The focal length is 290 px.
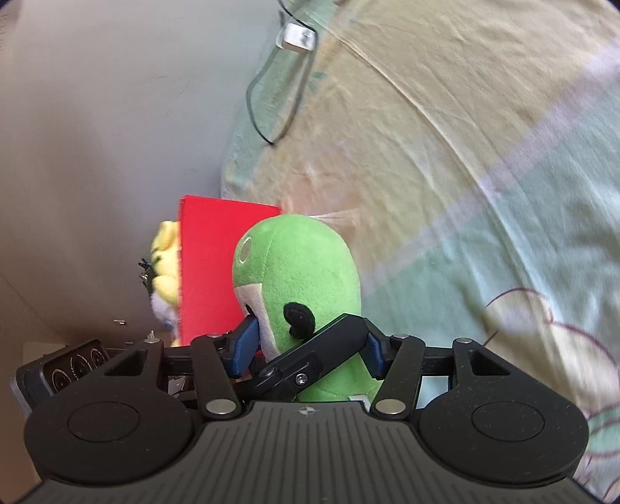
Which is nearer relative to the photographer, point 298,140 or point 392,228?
point 392,228

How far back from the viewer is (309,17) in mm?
334

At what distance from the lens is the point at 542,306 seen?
0.339 ft

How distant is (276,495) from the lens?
0.034 m

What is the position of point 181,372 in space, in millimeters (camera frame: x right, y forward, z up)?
(-43, 82, -38)

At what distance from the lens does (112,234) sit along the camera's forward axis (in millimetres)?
822

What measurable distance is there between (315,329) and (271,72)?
1.634ft

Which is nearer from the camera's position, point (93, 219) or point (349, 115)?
point (349, 115)

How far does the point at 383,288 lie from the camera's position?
0.200 m

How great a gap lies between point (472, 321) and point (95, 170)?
0.884 m

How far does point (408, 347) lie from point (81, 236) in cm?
109.9

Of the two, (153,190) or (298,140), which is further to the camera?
(153,190)

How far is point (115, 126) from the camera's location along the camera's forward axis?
1.731ft

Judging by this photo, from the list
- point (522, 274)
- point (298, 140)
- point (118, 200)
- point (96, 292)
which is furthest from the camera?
point (96, 292)

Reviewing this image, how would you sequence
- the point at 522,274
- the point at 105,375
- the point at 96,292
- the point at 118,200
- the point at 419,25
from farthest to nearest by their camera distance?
the point at 96,292 > the point at 118,200 > the point at 419,25 > the point at 522,274 > the point at 105,375

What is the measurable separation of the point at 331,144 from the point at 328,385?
0.224 m

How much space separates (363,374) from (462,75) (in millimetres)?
186

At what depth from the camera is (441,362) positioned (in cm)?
8.4

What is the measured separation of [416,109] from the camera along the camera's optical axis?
6.92 inches

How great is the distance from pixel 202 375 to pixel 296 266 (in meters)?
0.074

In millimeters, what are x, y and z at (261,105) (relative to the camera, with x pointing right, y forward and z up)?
(-97, 477, 279)

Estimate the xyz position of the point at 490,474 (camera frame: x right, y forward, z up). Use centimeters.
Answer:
(3.2, 3.3, -3.9)

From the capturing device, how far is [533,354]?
0.103 meters
